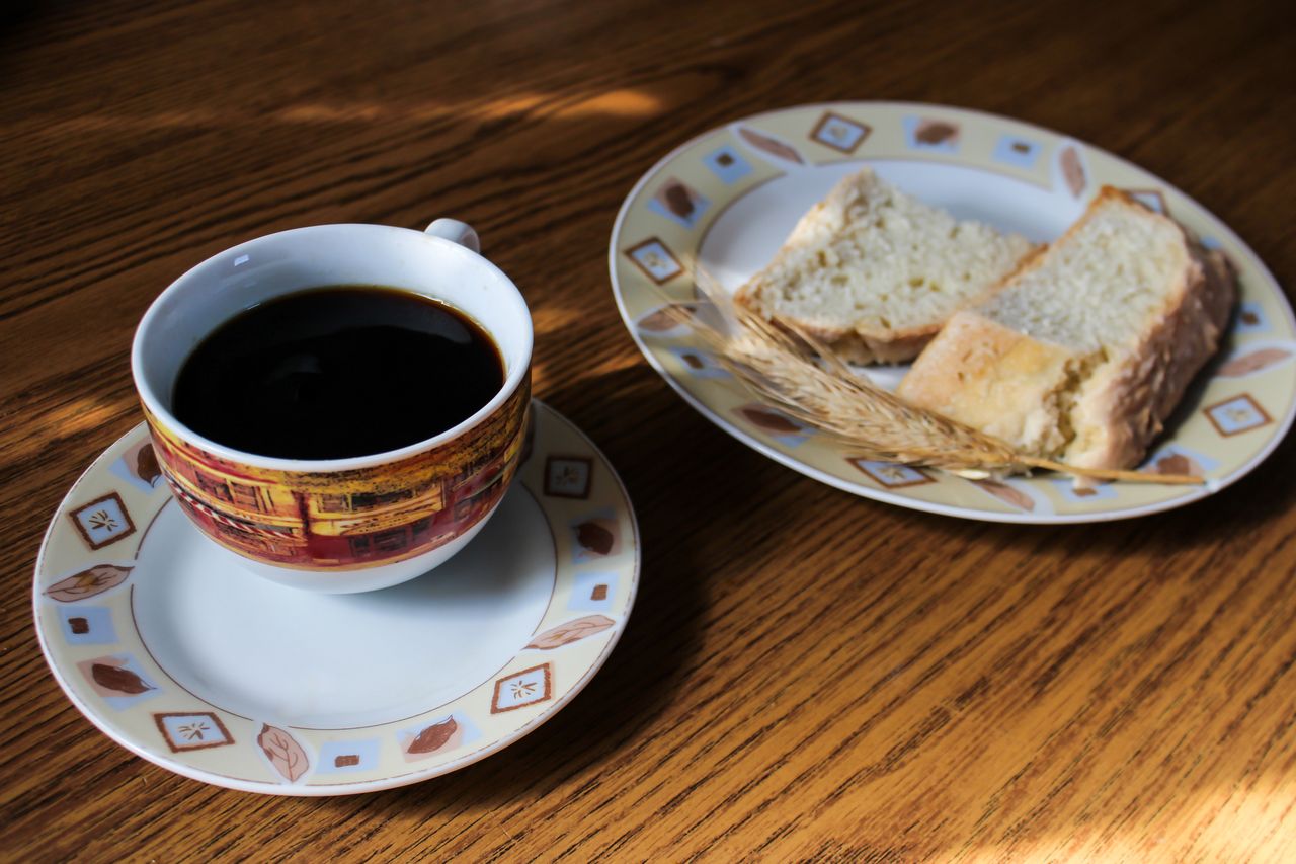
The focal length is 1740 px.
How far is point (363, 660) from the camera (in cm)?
39.0
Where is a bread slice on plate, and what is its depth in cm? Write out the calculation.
Pixel: (1085, 340)
Endpoints: (948, 415), (1222, 257)
Apparent size = √((1222 − 948)² + (415 − 257)²) = 316 px
Actual size ≈ 9.0 cm
Distance = focal length × actual size / apparent size = 1740 × 9.0 / 316 = 49.6 cm
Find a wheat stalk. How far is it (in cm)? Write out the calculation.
Pixel: (856, 397)
Endpoints: (665, 308), (1198, 483)
Apparent size = √((1198 − 665)² + (483 − 308)²) = 561 px
Actual size ≈ 15.2 cm
Distance = focal length × actual size / apparent size = 1740 × 15.2 / 561 = 47.1 cm
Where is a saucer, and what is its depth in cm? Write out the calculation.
Pixel: (334, 651)
Endpoints: (45, 651), (630, 605)
Apparent size = √((630 − 45)² + (651 − 605)²) = 587 px
Actual size ≈ 13.2 cm
Distance = focal length × actual size / apparent size = 1740 × 13.2 / 587 = 39.1 cm
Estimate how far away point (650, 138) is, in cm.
60.8
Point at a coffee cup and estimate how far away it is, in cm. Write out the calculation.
Pixel: (341, 492)
Endpoints: (255, 569), (446, 220)
Apparent size = √((446 − 255)² + (569 − 220)²) = 398 px
Actual size ≈ 8.7 cm
Distance = focal length × actual size / apparent size = 1740 × 8.7 / 398 = 38.0 cm
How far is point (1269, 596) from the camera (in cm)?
45.9
